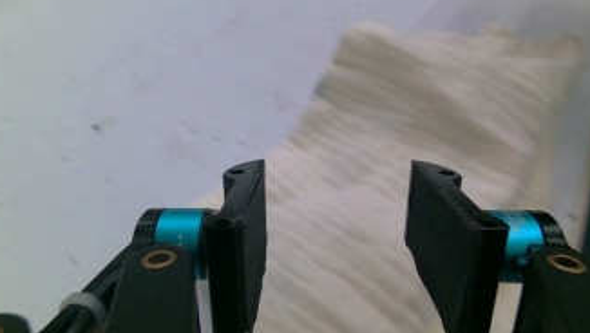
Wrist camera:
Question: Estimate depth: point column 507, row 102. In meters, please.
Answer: 0.239 meters

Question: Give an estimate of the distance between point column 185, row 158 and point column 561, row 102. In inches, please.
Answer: 9.7 inches

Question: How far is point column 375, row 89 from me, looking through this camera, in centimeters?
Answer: 25.0 centimeters

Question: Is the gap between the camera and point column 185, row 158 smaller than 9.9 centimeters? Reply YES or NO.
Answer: NO

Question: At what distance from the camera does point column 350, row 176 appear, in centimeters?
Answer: 22.0 centimeters

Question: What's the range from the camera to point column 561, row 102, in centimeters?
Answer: 26.0 centimeters

